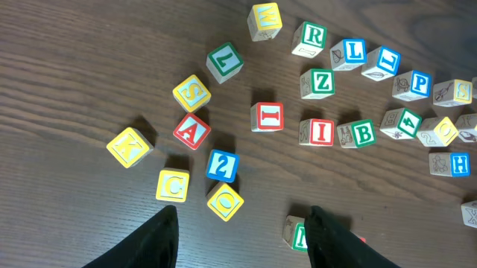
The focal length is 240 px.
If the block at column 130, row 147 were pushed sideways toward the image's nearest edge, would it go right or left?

left

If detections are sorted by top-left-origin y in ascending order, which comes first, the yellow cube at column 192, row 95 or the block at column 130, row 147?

the yellow cube

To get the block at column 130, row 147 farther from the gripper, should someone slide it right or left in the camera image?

left

